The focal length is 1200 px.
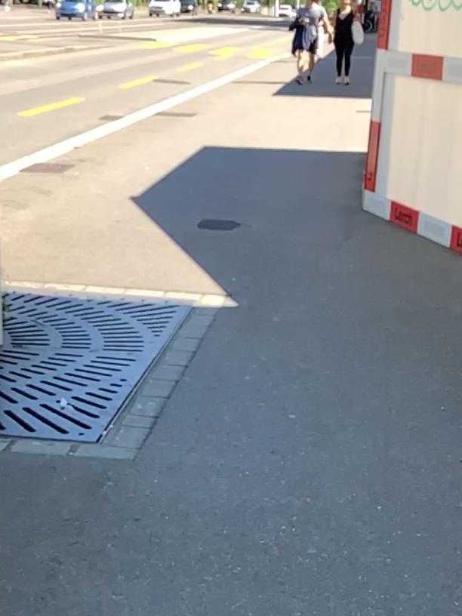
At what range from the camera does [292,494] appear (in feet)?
11.8

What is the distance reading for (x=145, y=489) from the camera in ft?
11.9

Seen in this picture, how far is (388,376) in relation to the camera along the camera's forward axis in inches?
187

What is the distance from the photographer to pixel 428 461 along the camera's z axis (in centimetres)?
390
